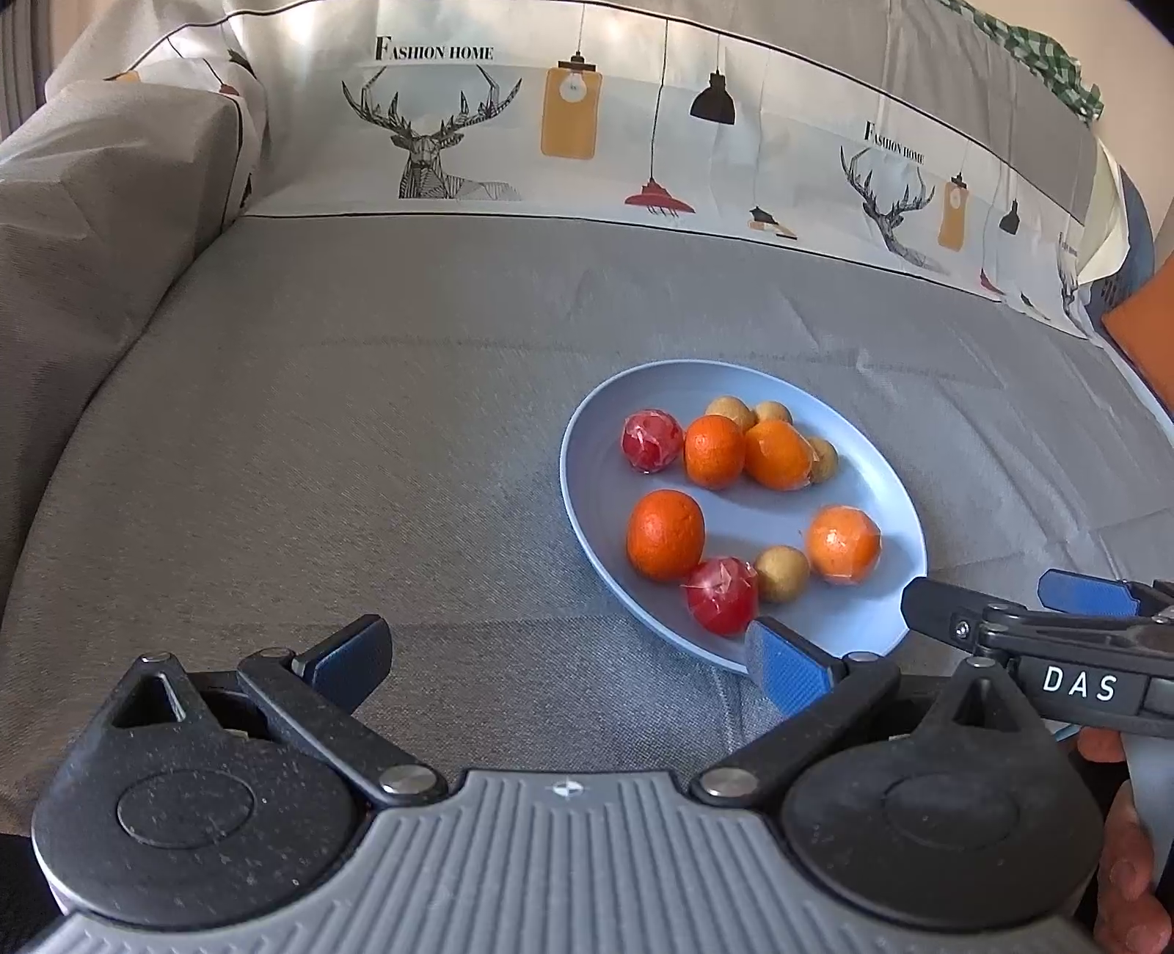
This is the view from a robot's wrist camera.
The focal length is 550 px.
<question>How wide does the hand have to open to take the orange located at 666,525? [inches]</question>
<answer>1.3</answer>
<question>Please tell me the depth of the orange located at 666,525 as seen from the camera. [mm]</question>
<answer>218</answer>
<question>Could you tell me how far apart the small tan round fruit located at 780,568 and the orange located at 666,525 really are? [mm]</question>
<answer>58</answer>
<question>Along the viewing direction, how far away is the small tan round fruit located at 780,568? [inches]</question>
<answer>8.9</answer>
